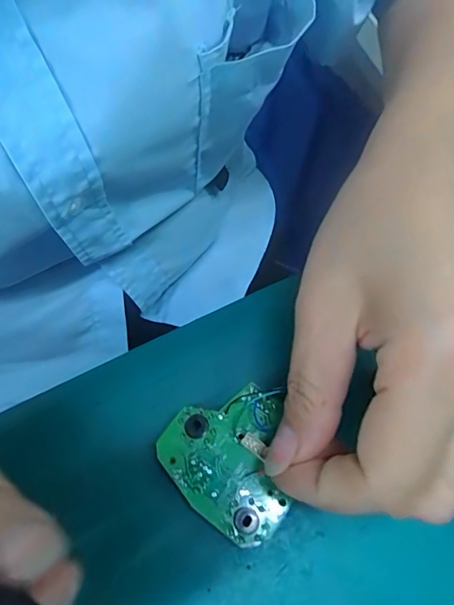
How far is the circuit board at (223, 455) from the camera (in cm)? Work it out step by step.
Endpoints: (250, 383), (250, 548)
Actual span ≈ 6.5 cm
Span in the image = 548 − 383 = 165 px
Focal length ≈ 440 px
Depth = focal length × actual span / span in the image = 440 × 6.5 / 165 = 17.3 cm
